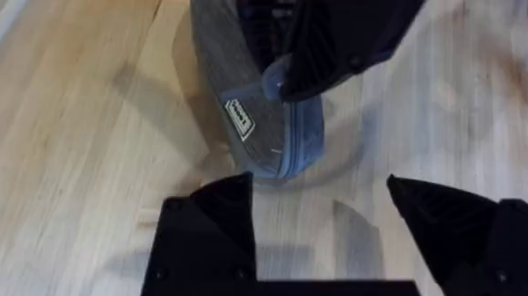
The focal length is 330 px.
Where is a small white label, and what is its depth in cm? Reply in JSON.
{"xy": [243, 121], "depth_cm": 25.7}
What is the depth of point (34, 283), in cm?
26.4
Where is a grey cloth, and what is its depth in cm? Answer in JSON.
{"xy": [277, 145], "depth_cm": 23.7}
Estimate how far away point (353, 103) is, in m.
0.338
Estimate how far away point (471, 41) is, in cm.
37.5
